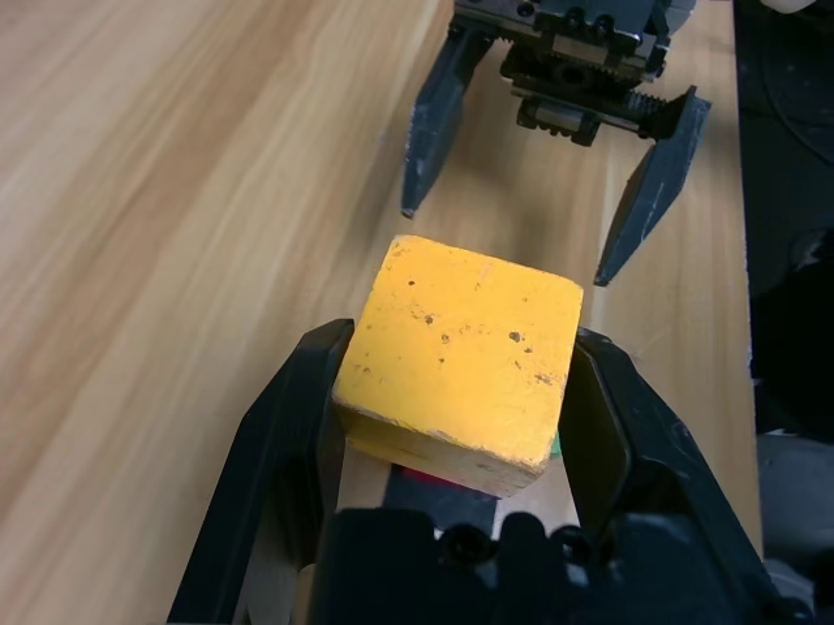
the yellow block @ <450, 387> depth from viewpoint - 9.0 centimetres.
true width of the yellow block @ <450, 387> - 3.9 centimetres.
